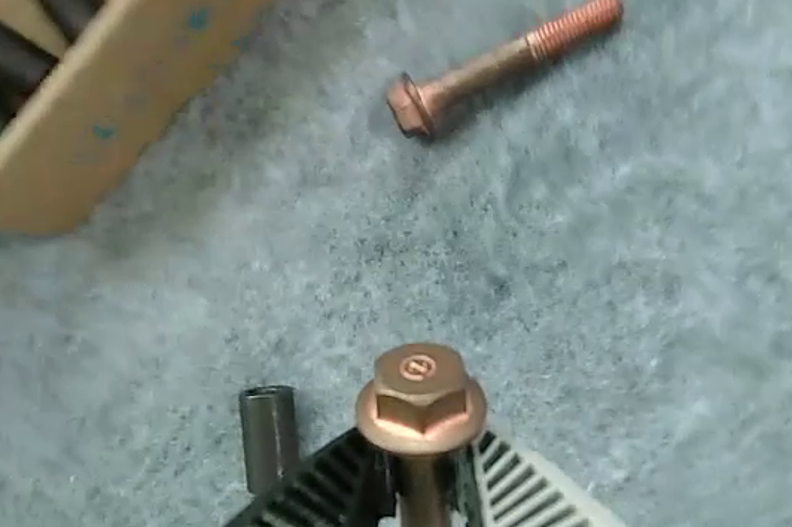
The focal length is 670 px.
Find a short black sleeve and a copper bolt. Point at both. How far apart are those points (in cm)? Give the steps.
Short black sleeve: pixel (270, 438), depth ≈ 22.1 cm
Copper bolt: pixel (423, 423), depth ≈ 11.2 cm
Offset across the image ≈ 5.7 cm
Depth offset = 22.1 - 11.2 = 10.9 cm
Straight-line distance = sqrt(offset across the image^2 + depth offset^2) = sqrt(5.7^2 + 10.9^2) = 12.3 cm
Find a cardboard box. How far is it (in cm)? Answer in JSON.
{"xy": [110, 116], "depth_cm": 20.4}
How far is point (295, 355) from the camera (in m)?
0.233
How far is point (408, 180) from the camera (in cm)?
22.0
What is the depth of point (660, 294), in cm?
21.1
